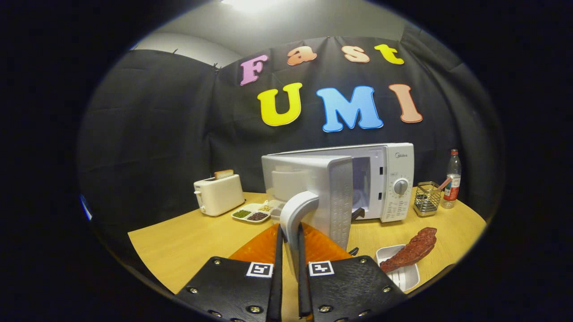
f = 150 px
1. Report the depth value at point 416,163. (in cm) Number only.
59.3
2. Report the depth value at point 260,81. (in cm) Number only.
88.5
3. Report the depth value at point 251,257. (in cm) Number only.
7.6
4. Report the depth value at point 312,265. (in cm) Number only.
6.5
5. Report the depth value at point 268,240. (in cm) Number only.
10.3
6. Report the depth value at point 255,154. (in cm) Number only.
92.6
